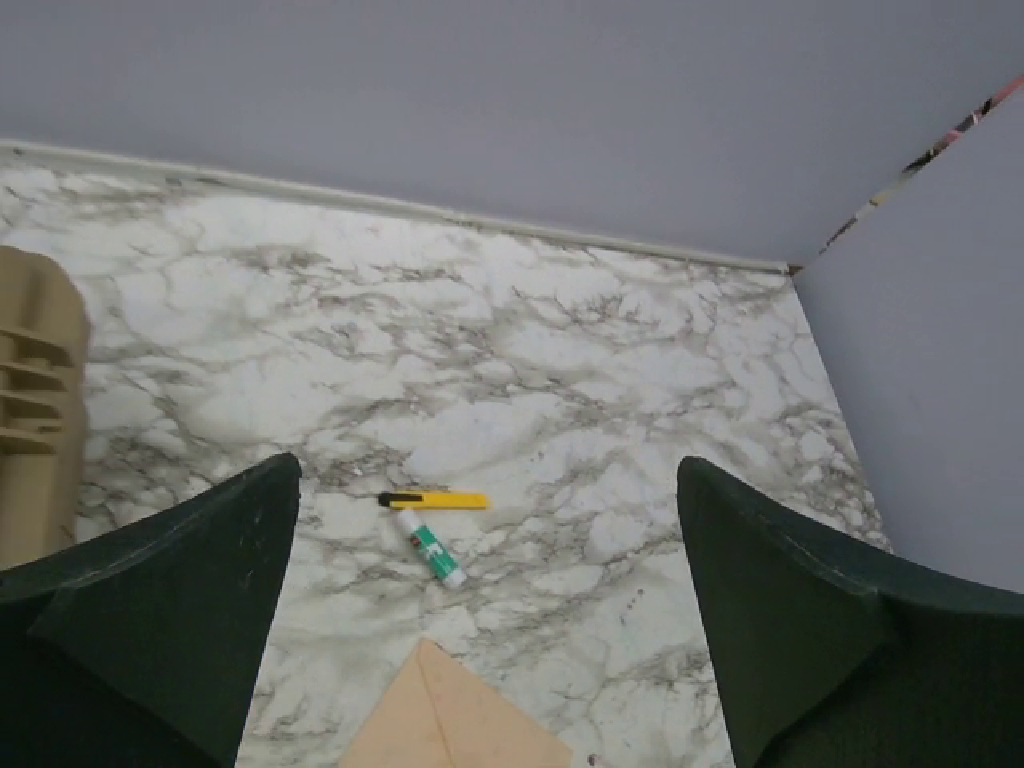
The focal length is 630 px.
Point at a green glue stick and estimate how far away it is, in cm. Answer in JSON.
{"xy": [432, 551], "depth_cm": 54.6}
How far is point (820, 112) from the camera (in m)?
0.706
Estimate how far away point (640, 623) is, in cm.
60.4
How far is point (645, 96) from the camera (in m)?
0.655
